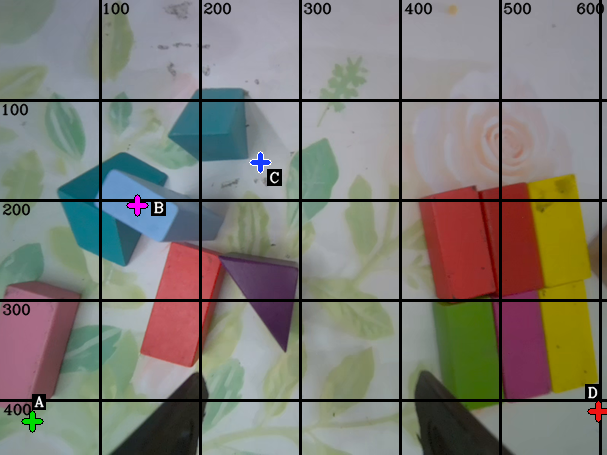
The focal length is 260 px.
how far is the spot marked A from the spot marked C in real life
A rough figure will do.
20 centimeters
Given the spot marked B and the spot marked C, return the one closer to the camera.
the spot marked B
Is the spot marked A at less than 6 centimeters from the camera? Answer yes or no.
no
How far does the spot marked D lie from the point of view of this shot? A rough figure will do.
16 centimeters
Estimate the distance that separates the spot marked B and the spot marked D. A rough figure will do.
30 centimeters
